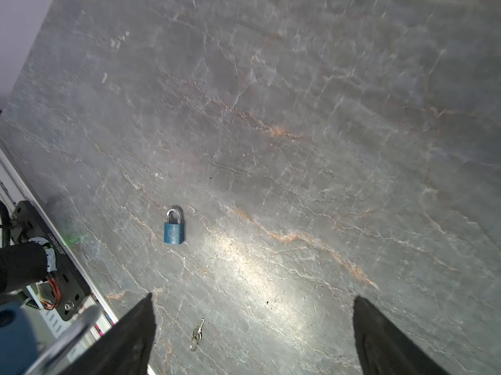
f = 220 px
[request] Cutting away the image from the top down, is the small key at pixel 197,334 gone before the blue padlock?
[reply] No
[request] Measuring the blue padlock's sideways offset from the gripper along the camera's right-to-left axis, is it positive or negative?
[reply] Positive
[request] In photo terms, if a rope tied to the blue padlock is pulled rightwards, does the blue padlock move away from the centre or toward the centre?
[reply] Toward the centre
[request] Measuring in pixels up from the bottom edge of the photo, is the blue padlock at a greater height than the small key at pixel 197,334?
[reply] Yes
